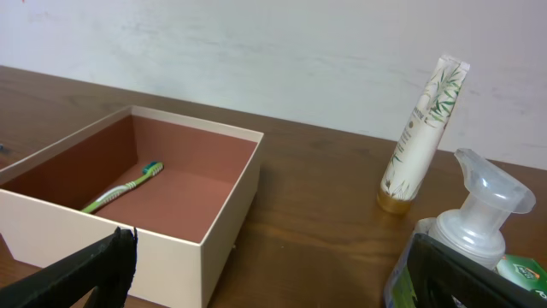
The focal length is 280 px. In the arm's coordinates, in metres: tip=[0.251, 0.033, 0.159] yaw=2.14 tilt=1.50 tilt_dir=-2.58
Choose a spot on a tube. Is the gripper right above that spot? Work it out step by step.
Tube: at (408, 162)
Spot straight below the gripper: below the picture
Error right in the picture ≈ 0.175 m
Error up in the picture ≈ 0.227 m
Picture right, in the arm's axes = (cos(yaw), sin(yaw)) = (cos(2.14), sin(2.14)) = (-0.539, 0.842)
Picture up, in the arm's axes = (-sin(yaw), cos(yaw)) = (-0.842, -0.539)
Move = error right × picture right + error up × picture up = 0.175 × (-0.539, 0.842) + 0.227 × (-0.842, -0.539) = (-0.285, 0.025) m
New position = tip + move = (0.251, 0.033) + (-0.285, 0.025) = (-0.034, 0.058) m
Length of the move = √((-0.285)² + 0.025²) = 0.286 m
Lined up (within 0.02 m)? 0.286 ≥ 0.02, so no
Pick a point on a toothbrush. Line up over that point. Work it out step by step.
Toothbrush: at (155, 167)
Spot straight below the gripper: below the picture
Error right in the picture ≈ -0.156 m
Error up in the picture ≈ 0.267 m
Picture right, in the arm's axes = (cos(yaw), sin(yaw)) = (cos(2.14), sin(2.14)) = (-0.539, 0.842)
Picture up, in the arm's axes = (-sin(yaw), cos(yaw)) = (-0.842, -0.539)
Move = error right × picture right + error up × picture up = -0.156 × (-0.539, 0.842) + 0.267 × (-0.842, -0.539) = (-0.141, -0.275) m
New position = tip + move = (0.251, 0.033) + (-0.141, -0.275) = (0.110, -0.242) m
Length of the move = √((-0.141)² + (-0.275)²) = 0.309 m
Lined up before moving (within 0.02 m)? 0.309 ≥ 0.02, so no
